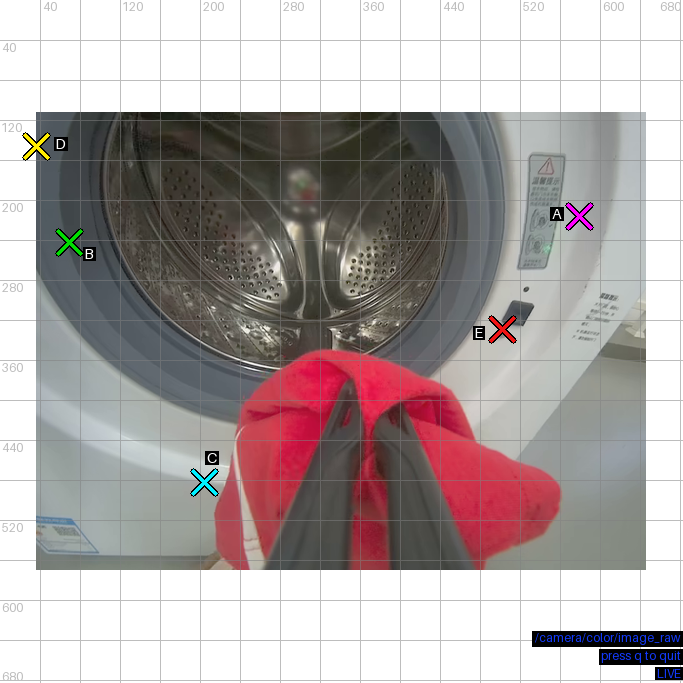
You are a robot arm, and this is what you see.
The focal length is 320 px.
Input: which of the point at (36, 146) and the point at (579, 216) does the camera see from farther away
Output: point at (579, 216)
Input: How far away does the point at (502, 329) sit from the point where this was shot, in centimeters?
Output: 27.5
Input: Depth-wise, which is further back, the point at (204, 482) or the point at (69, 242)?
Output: point at (204, 482)
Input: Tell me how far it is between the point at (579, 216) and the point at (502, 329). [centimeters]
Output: 10.5
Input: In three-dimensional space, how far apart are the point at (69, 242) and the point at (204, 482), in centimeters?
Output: 25.8
